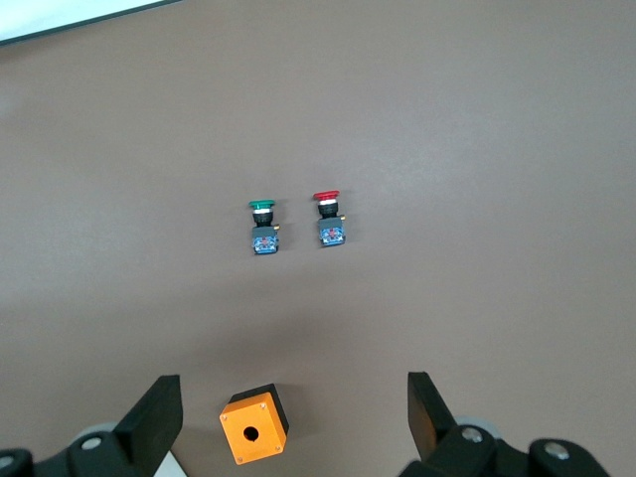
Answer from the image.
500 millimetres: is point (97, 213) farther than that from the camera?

yes

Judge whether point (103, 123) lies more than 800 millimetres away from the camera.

no

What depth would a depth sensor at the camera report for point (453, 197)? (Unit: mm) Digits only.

562

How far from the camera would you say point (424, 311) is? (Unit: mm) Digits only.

577

